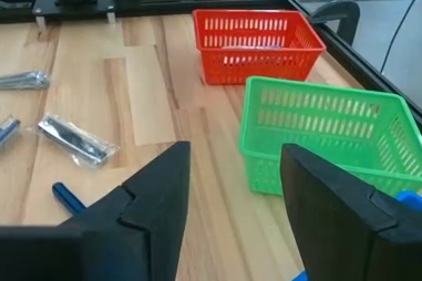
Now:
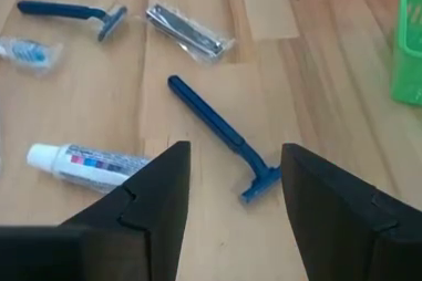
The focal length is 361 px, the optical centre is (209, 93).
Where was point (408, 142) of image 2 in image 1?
[259, 226]
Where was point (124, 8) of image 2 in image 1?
[17, 121]
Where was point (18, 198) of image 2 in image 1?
out of view
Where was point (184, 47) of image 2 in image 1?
[71, 155]
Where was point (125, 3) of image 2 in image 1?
[19, 117]
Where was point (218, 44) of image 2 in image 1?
[103, 151]
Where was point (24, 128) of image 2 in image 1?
out of view
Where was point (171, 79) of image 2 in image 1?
[55, 186]
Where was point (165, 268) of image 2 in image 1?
on the gripper
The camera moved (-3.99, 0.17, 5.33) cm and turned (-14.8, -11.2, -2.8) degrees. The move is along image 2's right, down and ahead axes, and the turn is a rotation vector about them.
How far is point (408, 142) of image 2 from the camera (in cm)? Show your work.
In image 1: (259, 226)
Lens distortion: small
Corrected for the turn = (259, 226) rotated by (14.8, 11.2, 2.8) degrees = (324, 134)
Disparity in x = 324 − 408 = -84 px
Pixels from centre = 324 − 209 = 115 px
Depth = (focal length × move right − pixels from centre × move ahead) / disparity = (361 × (-3.99) − 115 × 5.33) / (-84) = (-1440.39 − 612.95) / (-84) = -2053.34 / (-84) = 24.4 cm
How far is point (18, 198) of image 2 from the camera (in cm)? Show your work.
In image 1: out of view, so can't triangulate
Depth ≈ 22.7 cm
